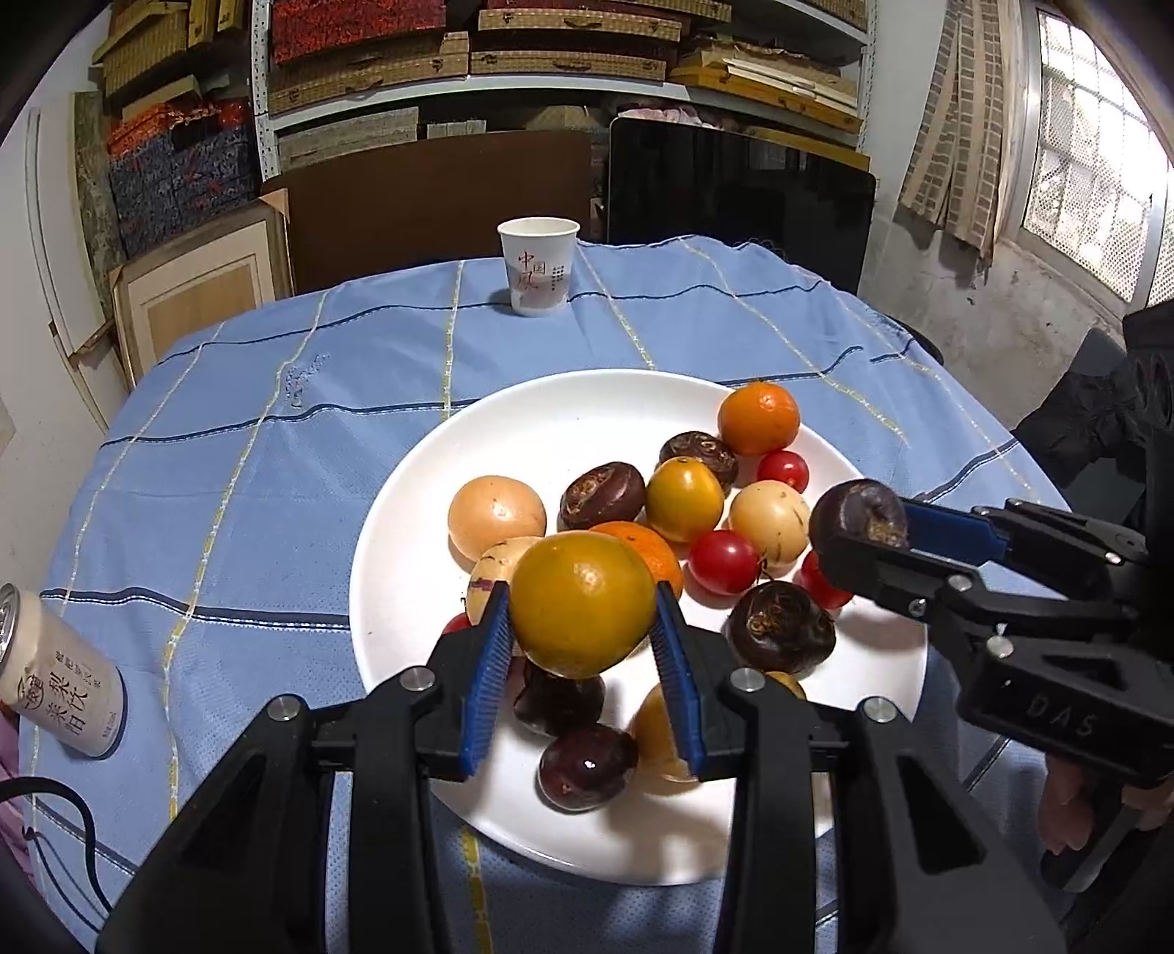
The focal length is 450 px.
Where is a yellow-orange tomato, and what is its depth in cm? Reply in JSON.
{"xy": [585, 612], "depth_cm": 9.6}
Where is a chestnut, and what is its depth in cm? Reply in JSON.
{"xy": [856, 515], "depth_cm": 13.1}
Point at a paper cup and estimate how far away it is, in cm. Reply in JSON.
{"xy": [538, 264], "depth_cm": 35.8}
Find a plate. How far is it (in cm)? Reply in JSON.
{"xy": [409, 515], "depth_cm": 19.4}
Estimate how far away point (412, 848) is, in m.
0.041
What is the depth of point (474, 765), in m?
0.065
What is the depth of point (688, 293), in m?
0.450
